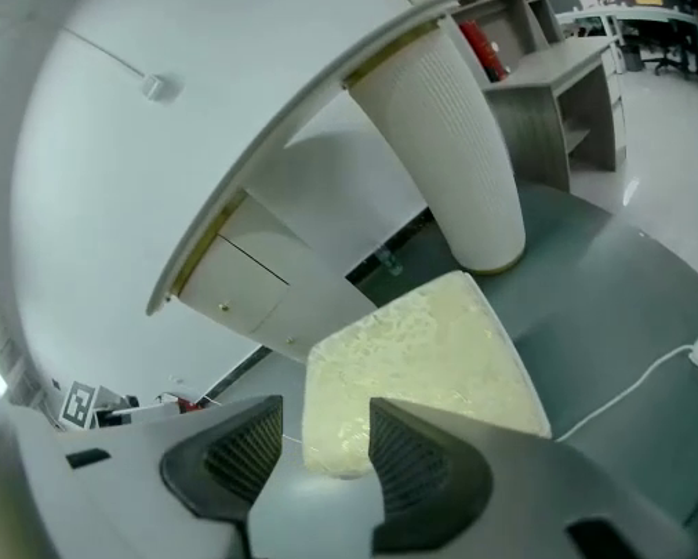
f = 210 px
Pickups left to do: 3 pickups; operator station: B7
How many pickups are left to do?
There are 3 pickups left to do.
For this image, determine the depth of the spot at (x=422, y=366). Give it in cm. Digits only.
25.8
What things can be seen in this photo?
There are two black-tipped gripper fingers, a pale yellow square object, a white desk with drawers, a grey desk, a white cable and a printed black-and-white marker.
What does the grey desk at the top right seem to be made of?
Wood or wood-like board
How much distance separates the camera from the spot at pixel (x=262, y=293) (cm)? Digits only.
51.8
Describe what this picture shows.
A tilted wide-angle view from a gripper shows an indoor room with a pale square padded-looking object in front of a white desk with a ribbed leg.
